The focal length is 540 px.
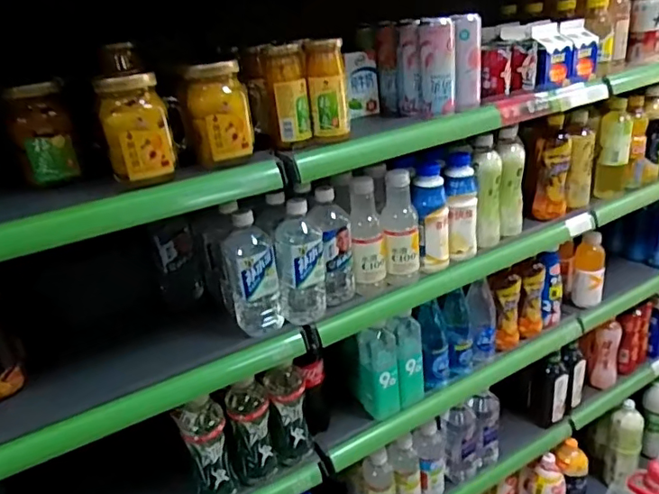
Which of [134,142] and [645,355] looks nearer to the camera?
[134,142]

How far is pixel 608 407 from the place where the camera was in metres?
1.453

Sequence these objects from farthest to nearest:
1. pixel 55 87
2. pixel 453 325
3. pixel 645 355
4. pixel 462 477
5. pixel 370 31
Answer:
1. pixel 645 355
2. pixel 462 477
3. pixel 453 325
4. pixel 370 31
5. pixel 55 87

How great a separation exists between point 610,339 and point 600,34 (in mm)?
770

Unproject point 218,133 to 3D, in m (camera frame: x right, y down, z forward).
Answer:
(-0.142, -0.145, 0.686)

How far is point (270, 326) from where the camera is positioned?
83.6 cm

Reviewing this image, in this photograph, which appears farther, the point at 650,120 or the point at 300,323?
the point at 650,120

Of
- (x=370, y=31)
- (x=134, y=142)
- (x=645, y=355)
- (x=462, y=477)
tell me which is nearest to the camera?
(x=134, y=142)

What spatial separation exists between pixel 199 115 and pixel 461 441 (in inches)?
35.24

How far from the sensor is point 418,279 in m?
0.953

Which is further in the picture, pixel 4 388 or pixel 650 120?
pixel 650 120

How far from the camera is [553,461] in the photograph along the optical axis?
1.355m

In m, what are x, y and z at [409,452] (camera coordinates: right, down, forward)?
(0.165, 0.422, 1.101)

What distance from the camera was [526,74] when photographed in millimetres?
921

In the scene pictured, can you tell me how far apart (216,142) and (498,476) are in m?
1.044

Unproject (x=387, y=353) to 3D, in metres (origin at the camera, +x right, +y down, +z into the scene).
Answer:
(0.105, 0.194, 0.974)

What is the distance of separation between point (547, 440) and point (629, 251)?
544mm

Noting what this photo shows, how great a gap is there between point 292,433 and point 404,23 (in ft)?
2.305

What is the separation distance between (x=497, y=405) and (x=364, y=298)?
0.495 m

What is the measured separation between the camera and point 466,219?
96.4cm

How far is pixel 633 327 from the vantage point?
142.1 centimetres

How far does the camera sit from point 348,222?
87.0cm

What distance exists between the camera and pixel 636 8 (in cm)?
104.7
